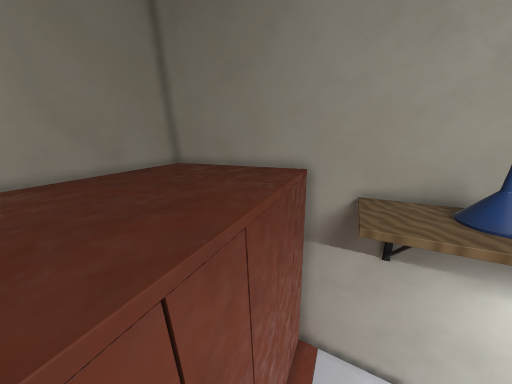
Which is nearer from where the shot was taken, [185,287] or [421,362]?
[185,287]

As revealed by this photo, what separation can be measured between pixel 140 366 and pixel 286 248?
37.8 centimetres

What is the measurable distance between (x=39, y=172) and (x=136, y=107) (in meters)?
0.370

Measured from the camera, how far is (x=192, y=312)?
0.604 feet

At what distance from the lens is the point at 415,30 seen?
0.412 m

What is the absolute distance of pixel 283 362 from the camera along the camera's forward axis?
1.946 ft

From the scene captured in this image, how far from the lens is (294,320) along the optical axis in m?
0.687

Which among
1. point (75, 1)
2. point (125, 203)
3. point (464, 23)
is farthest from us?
point (75, 1)

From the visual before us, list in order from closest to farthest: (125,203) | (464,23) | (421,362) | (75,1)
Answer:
(125,203)
(464,23)
(75,1)
(421,362)

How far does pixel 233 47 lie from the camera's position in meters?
0.613

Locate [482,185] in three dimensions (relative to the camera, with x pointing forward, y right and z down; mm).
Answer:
(430, 541, -16)

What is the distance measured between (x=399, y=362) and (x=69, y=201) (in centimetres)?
110.2

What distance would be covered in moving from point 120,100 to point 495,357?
1.431 m

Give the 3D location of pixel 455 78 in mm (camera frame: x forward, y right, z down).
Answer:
(404, 447, -254)

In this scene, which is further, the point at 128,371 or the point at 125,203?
the point at 125,203

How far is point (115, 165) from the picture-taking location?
2.182 ft

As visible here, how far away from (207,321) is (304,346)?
0.833m

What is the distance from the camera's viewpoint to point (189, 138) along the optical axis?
81.8 cm

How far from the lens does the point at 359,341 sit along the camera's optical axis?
70.0 centimetres

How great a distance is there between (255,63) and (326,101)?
27.0cm

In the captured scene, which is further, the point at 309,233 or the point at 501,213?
the point at 309,233

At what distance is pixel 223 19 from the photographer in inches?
23.75

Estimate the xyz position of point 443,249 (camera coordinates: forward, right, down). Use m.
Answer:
(0.317, 0.330, 0.101)
